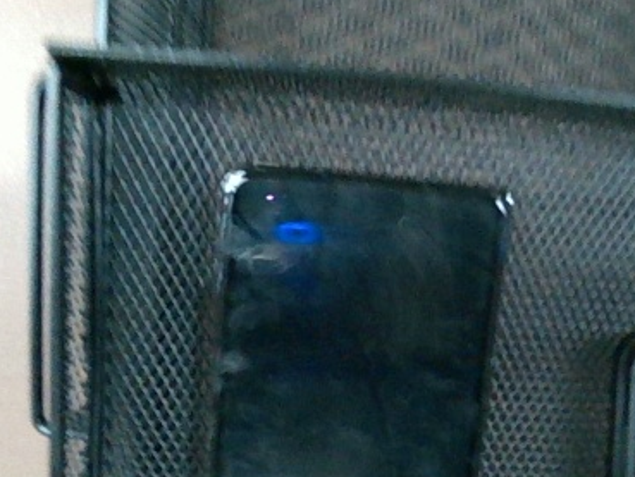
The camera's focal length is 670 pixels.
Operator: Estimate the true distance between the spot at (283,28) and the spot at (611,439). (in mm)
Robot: roughly 214 millimetres
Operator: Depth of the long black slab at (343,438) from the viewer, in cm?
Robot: Roughly 16.8 centimetres.
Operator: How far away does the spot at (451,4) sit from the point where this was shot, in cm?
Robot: It's 29.8 centimetres away.
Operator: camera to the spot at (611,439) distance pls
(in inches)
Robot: Close to 6.8 inches.
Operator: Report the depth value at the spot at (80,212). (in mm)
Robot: 169 millimetres from the camera.
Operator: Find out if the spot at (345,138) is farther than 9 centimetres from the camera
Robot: Yes
